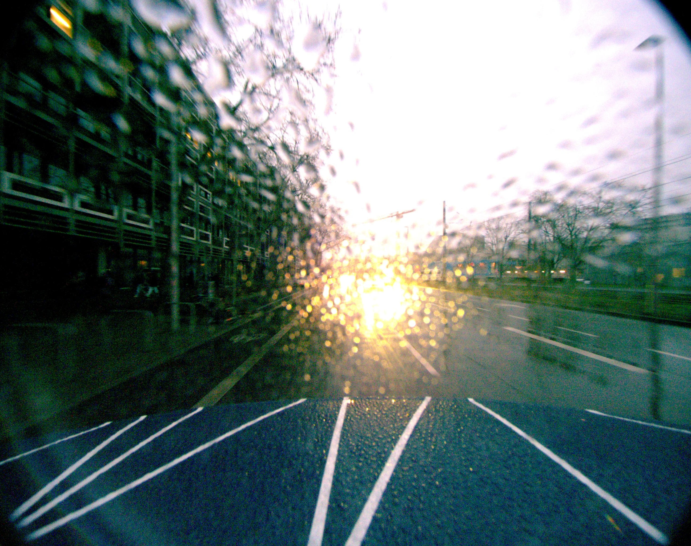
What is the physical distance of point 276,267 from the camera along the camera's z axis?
43837 millimetres

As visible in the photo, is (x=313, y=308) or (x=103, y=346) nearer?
(x=103, y=346)

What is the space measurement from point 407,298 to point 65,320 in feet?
52.6

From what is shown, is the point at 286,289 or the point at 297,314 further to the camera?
the point at 286,289

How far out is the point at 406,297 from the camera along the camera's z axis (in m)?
17.2

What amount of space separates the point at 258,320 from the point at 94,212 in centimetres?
1239

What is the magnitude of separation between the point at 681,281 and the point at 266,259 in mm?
57831

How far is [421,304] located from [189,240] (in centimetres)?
2107

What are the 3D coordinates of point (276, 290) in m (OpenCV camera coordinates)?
(-6.77, 1.45, 23.24)

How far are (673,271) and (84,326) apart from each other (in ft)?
182

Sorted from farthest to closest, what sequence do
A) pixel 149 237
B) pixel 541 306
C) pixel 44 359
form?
pixel 149 237 > pixel 541 306 > pixel 44 359

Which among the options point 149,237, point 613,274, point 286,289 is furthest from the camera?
point 613,274

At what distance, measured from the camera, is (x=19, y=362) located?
467 centimetres

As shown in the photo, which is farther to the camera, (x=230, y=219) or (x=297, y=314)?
(x=230, y=219)

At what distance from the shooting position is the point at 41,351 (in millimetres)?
5351

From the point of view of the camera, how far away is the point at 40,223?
11181 mm

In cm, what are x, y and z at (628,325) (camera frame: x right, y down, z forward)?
(875, 153, 754)

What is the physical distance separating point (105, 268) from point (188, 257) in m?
9.10

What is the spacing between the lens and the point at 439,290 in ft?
75.6

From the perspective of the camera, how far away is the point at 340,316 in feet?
33.2

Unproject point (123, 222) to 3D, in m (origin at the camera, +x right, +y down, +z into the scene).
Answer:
(-13.13, -3.12, 14.29)

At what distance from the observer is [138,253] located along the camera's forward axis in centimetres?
1751

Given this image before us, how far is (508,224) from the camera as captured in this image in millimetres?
57824
